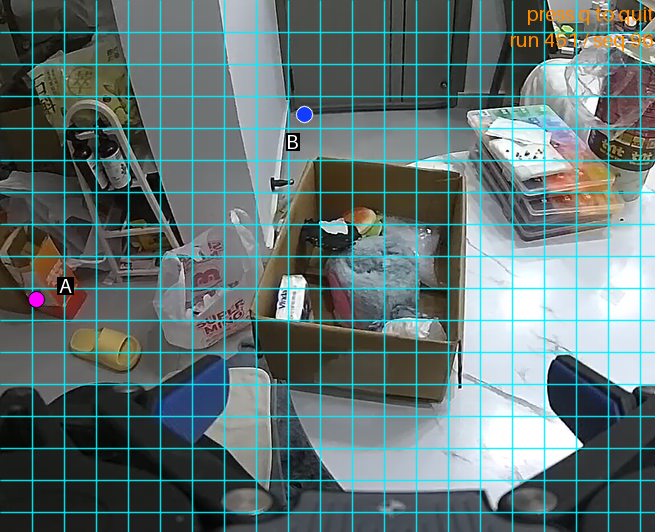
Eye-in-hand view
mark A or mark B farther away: mark B
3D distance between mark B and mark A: 137cm
